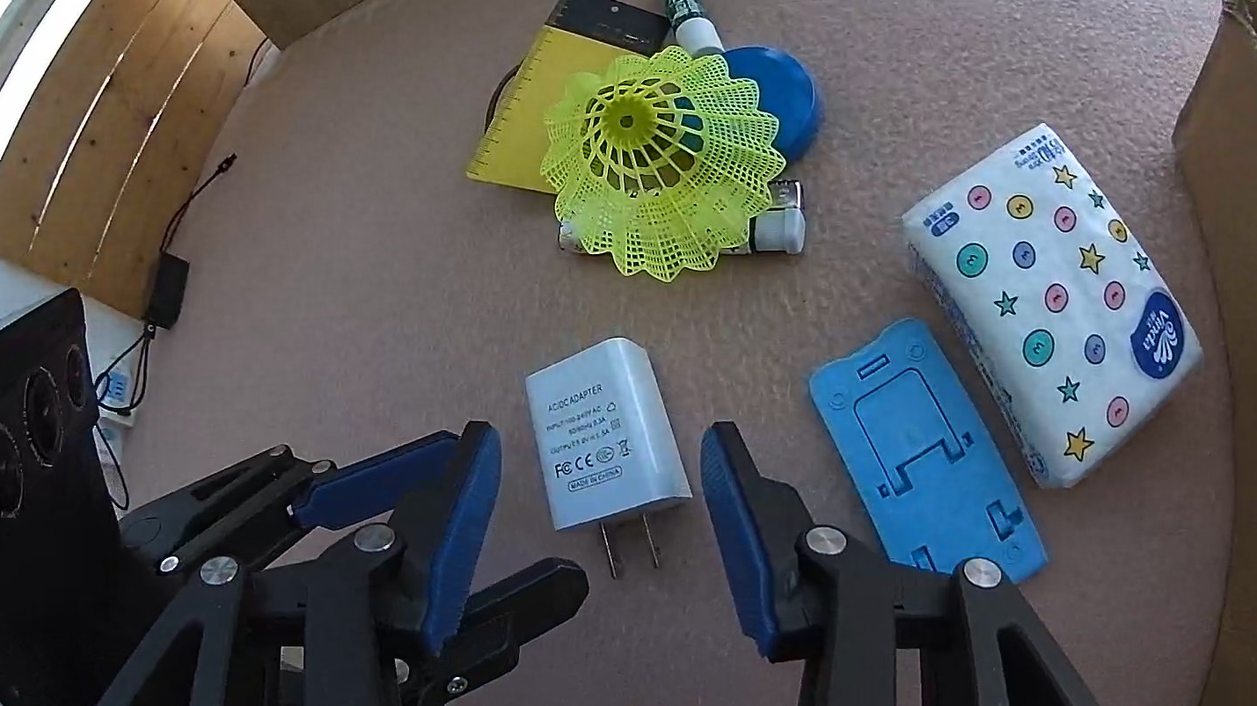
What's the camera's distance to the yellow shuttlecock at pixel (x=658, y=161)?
17.4 cm
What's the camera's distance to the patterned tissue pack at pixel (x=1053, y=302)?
8.8 cm
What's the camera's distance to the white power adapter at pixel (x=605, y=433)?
13.9 cm
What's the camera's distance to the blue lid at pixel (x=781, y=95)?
15.9 cm
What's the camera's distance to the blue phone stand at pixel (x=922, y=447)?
11.3 cm
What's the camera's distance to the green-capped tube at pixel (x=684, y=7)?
19.1 cm
